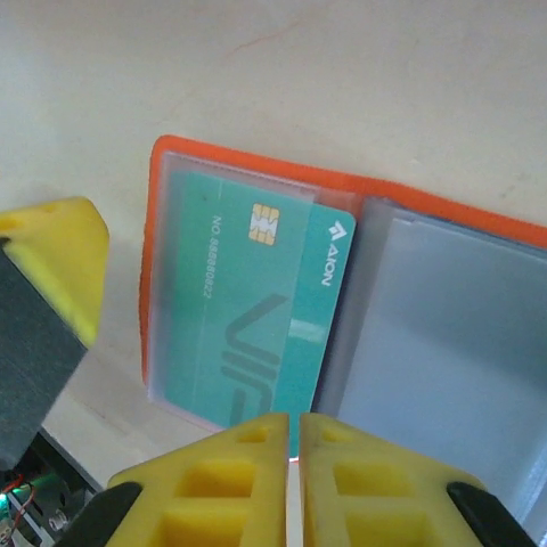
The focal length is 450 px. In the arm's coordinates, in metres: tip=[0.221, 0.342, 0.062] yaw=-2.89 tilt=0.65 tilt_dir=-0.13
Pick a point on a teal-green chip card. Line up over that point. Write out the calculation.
Teal-green chip card: at (251, 309)
Going straight down, the gripper lands at: (388, 356)
Gap right in the picture ≈ -0.044 m
Gap up in the picture ≈ 0.009 m
Picture right, in the arm's axes = (cos(yaw), sin(yaw)) = (cos(-2.89), sin(-2.89)) = (-0.969, -0.249)
Picture up, in the arm's axes = (-sin(yaw), cos(yaw)) = (0.249, -0.969)
Move = gap right · picture right + gap up · picture up = -0.044 · (-0.969, -0.249) + 0.009 · (0.249, -0.969) = (0.045, 0.002) m
New position = tip + move = (0.221, 0.342) + (0.045, 0.002) = (0.266, 0.344) m
Distance to move = √(0.045² + 0.002²) = 0.045 m
Already lined up (within 0.02 m)? 0.045 ≥ 0.02, so no
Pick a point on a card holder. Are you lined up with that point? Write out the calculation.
Card holder: at (171, 154)
Going straight down, the gripper lands at: (388, 356)
Gap right in the picture ≈ -0.091 m
Gap up in the picture ≈ 0.059 m
Picture right, in the arm's axes = (cos(yaw), sin(yaw)) = (cos(-2.89), sin(-2.89)) = (-0.969, -0.249)
Picture up, in the arm's axes = (-sin(yaw), cos(yaw)) = (0.249, -0.969)
Move = gap right · picture right + gap up · picture up = -0.091 · (-0.969, -0.249) + 0.059 · (0.249, -0.969) = (0.103, -0.035) m
New position = tip + move = (0.221, 0.342) + (0.103, -0.035) = (0.324, 0.307) m
Distance to move = √(0.103² + (-0.035)²) = 0.109 m
Lined up (within 0.02 m)? 0.109 ≥ 0.02, so no
